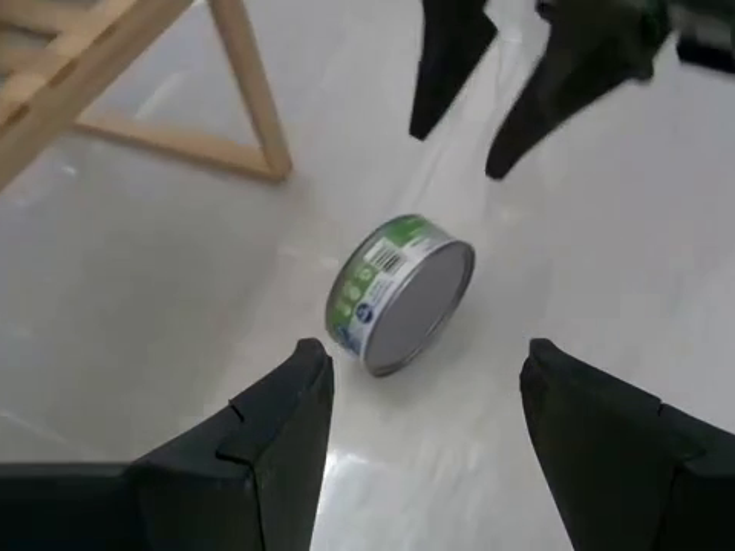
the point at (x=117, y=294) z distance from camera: 35.9 centimetres
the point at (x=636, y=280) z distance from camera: 33.8 centimetres
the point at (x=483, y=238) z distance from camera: 36.6 centimetres
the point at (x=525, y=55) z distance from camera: 48.4 centimetres
